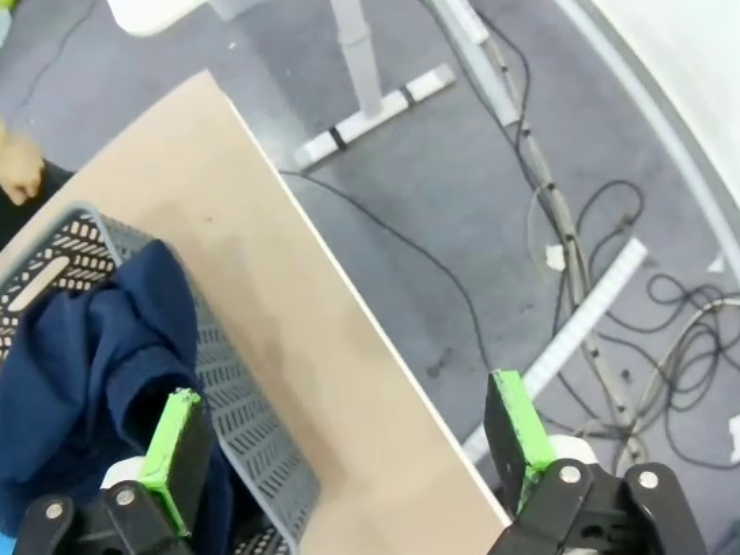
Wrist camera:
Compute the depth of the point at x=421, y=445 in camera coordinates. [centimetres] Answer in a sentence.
The estimated depth of the point at x=421, y=445 from the camera is 40 centimetres.
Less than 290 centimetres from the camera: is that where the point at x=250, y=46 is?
Yes.
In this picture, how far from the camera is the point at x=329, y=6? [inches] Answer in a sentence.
Measured from the camera, the point at x=329, y=6 is 54 inches away.
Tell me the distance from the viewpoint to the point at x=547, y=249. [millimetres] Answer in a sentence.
Relative to the camera, the point at x=547, y=249 sits at a depth of 1256 millimetres.
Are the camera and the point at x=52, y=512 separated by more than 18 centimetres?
No.
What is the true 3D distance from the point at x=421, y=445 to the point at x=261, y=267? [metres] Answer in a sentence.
A straight line from the point at x=421, y=445 to the point at x=261, y=267 would be 0.20 metres long.
